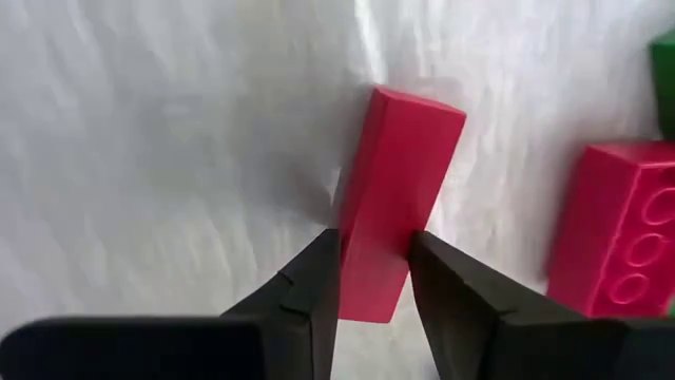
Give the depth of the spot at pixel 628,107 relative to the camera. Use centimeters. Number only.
10.3

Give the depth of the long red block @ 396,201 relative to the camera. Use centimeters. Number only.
9.5

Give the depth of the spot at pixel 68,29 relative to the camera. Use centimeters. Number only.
8.0

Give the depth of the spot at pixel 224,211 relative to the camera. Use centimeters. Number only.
10.4

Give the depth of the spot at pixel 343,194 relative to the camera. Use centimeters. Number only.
10.7

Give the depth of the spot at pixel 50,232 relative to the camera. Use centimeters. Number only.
10.1

